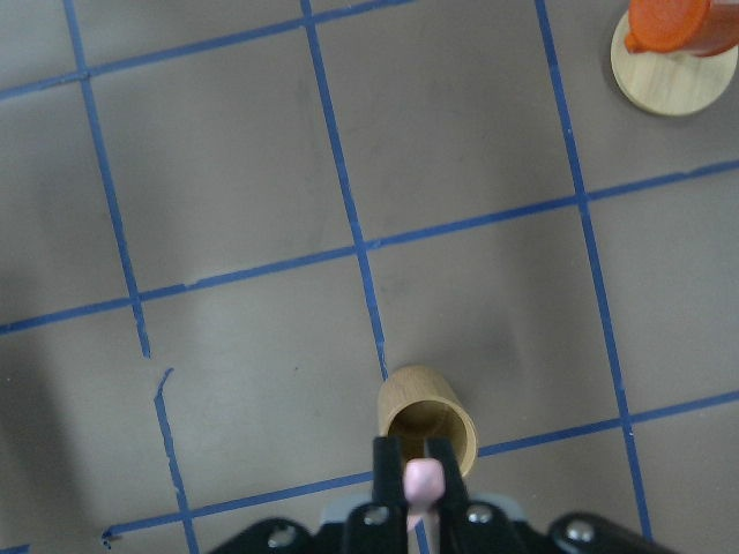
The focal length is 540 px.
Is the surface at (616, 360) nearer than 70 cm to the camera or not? yep
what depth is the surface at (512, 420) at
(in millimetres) 570 mm
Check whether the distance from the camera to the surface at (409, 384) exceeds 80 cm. nope
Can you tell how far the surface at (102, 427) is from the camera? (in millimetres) 576 mm
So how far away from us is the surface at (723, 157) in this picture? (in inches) 21.9 in
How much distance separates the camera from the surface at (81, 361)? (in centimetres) 57.3 cm
